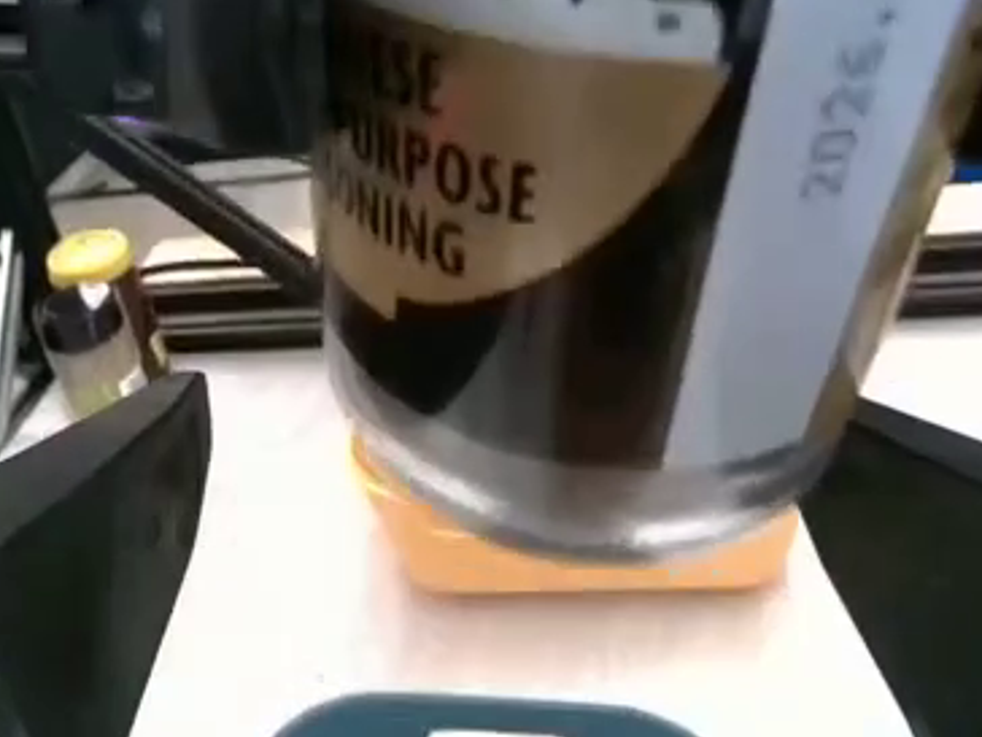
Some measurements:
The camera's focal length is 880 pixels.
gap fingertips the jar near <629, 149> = 2.3 in.
